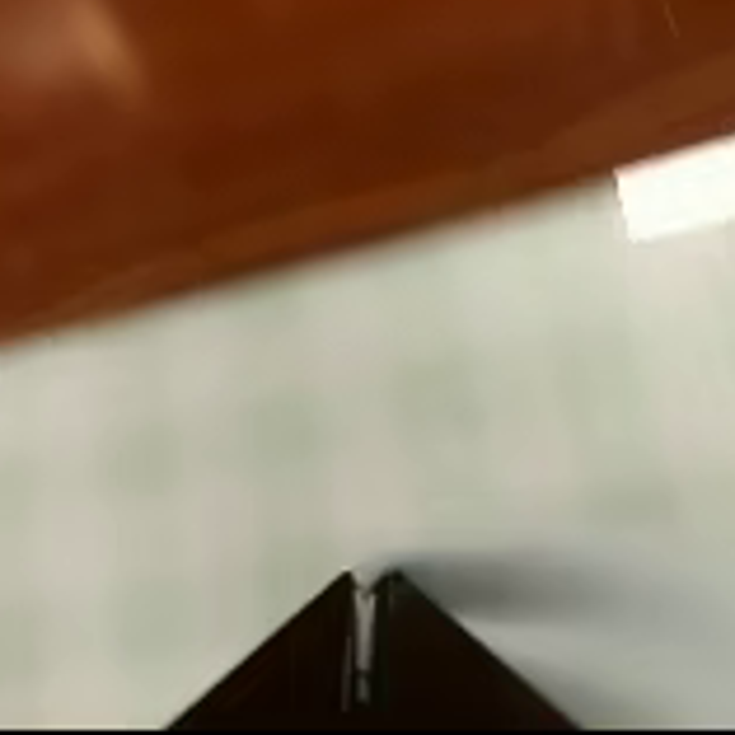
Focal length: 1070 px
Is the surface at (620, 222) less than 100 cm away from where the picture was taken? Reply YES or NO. YES
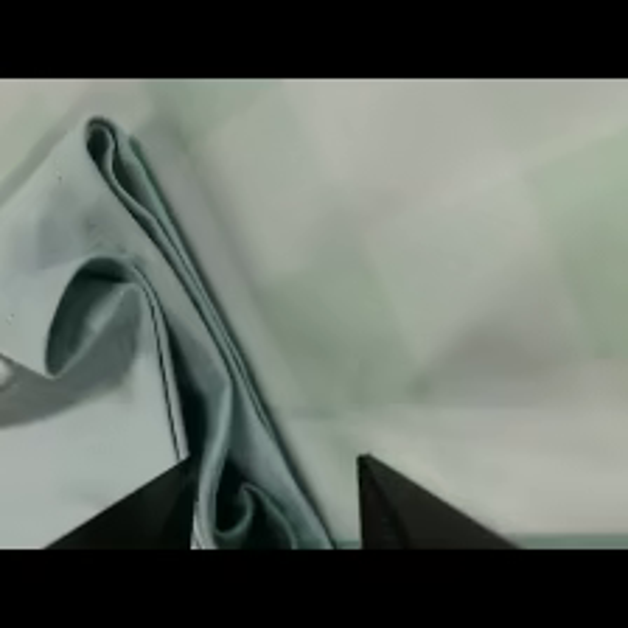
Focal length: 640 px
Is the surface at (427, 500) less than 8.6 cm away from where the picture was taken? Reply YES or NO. NO
